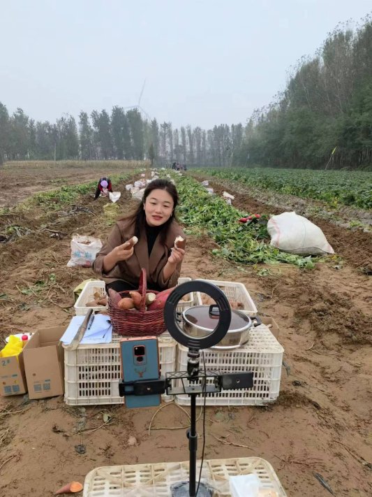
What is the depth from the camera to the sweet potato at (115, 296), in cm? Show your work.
Edges: (114, 290), (114, 306)
Physical size across the line of sight ≈ 12.3 cm
Apparent size = 306 - 290 = 16 px
Focal length ≈ 340 px
Distance from the camera = focal length × physical size / apparent size = 340 × 12.3 / 16 = 261.4 cm
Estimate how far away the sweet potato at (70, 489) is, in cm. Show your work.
Edges: (55, 492), (82, 489)
Physical size across the line of sight ≈ 15.0 cm
Apparent size = √((82 - 55)² + (492 - 489)²) = 27 px
Distance from the camera = focal length × physical size / apparent size = 340 × 15.0 / 27 = 188.9 cm
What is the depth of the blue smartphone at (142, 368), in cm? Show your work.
Edges: (138, 338), (141, 407)
Physical size across the line of sight ≈ 27.2 cm
Apparent size = √((141 - 138)² + (407 - 338)²) = 69 px
Distance from the camera = focal length × physical size / apparent size = 340 × 27.2 / 69 = 134.0 cm
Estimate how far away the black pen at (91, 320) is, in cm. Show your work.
Edges: (93, 313), (88, 330)
Physical size across the line of sight ≈ 13.4 cm
Apparent size = √((93 - 88)² + (330 - 313)²) = 18 px
Distance from the camera = focal length × physical size / apparent size = 340 × 13.4 / 18 = 253.1 cm
